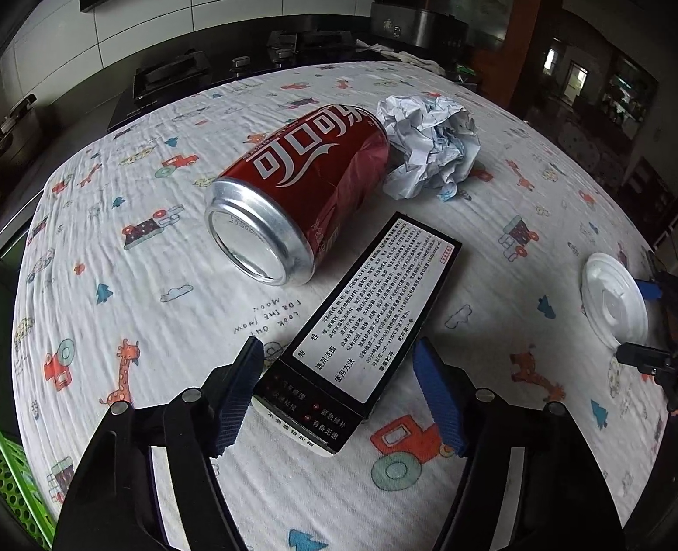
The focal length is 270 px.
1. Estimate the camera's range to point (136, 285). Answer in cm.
13.7cm
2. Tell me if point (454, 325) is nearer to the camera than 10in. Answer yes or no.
yes
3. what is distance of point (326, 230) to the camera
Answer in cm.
11.5cm
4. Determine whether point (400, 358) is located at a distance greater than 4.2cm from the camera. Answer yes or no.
yes
